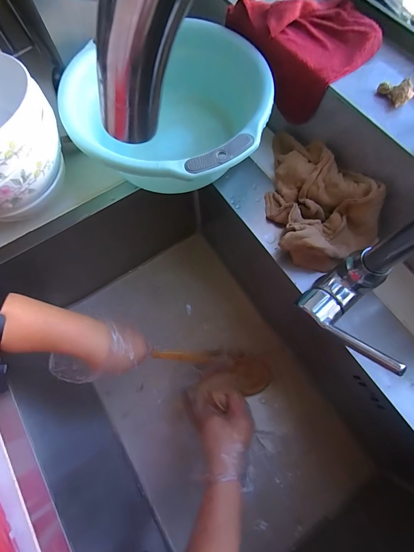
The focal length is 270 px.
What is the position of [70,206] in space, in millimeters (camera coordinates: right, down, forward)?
(-196, -100, 394)

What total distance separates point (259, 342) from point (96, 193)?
0.375 m

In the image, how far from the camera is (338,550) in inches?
16.20

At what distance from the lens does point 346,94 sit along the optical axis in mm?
309

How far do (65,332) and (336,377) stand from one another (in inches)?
17.04

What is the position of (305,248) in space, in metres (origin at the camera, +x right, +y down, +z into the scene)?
(0.115, -0.033, 0.319)

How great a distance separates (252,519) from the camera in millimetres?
429

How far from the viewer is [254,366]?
49.6cm

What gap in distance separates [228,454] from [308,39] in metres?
0.513

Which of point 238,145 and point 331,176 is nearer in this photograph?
point 238,145

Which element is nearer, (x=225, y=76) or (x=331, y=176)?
(x=331, y=176)

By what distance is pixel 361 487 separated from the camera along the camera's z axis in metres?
0.424

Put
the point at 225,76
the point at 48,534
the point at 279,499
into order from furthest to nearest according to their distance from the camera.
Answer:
the point at 279,499 > the point at 225,76 > the point at 48,534

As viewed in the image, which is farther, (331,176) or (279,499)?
(279,499)

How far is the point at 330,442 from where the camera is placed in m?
0.454

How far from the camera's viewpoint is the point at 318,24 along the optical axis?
340 millimetres

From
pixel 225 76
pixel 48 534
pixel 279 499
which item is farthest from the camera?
pixel 279 499

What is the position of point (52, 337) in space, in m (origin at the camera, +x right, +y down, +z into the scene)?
(-0.169, 0.067, 0.299)

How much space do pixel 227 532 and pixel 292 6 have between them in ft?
1.984

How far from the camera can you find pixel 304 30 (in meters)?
0.338

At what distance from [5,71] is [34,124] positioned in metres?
0.098

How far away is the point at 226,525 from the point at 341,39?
56.8cm

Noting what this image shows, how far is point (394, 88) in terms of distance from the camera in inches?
11.45
